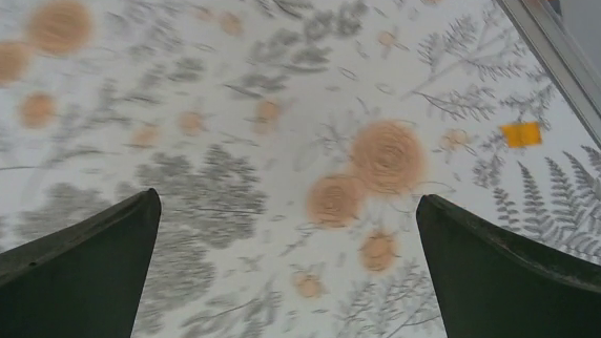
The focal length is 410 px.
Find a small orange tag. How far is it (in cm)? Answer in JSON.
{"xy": [521, 133], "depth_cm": 25.7}
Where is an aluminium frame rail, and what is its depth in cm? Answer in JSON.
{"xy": [526, 17], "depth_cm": 27.9}
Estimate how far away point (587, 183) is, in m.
0.25
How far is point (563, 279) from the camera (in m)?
0.07
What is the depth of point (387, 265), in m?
0.24
